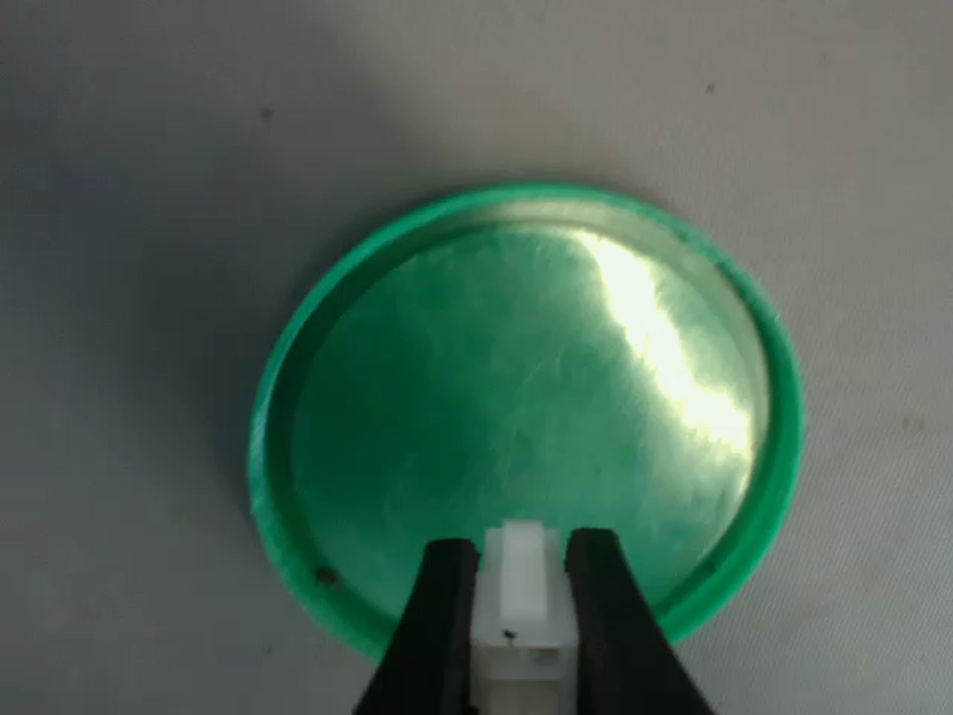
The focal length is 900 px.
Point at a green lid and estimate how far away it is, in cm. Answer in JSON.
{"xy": [520, 404], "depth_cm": 14.6}
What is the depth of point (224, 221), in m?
0.13
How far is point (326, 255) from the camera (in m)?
0.14
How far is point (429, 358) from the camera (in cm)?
14.1
